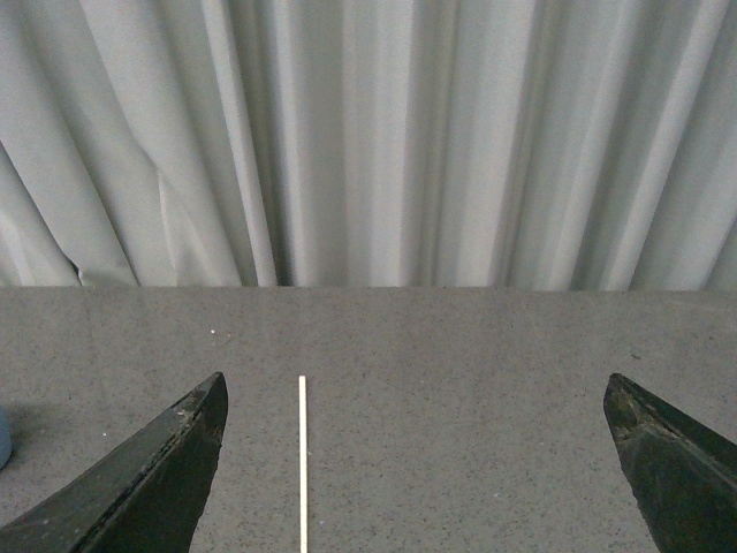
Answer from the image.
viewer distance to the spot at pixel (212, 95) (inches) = 22.2
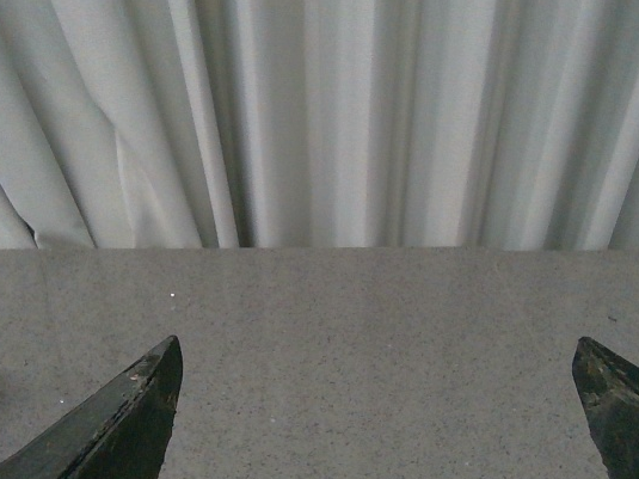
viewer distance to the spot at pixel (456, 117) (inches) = 23.9
